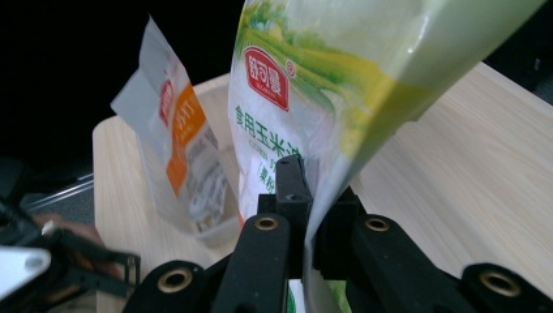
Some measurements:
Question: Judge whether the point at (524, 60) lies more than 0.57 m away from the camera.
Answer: yes

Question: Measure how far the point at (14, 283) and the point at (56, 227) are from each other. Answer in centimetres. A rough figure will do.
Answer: 4 cm

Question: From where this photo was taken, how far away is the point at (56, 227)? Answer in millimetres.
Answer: 203 mm

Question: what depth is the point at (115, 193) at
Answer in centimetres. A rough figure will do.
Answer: 38 cm

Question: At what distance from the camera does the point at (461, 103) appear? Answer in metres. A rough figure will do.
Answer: 0.40 m

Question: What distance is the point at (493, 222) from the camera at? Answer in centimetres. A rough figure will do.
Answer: 29 cm

